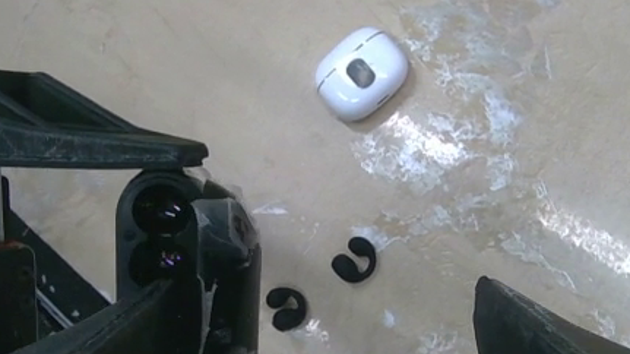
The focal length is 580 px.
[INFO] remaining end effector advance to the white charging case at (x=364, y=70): 197 mm
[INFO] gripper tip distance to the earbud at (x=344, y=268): 186 mm
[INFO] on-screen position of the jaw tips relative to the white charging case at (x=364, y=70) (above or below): Below
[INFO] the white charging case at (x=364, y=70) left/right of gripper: Right
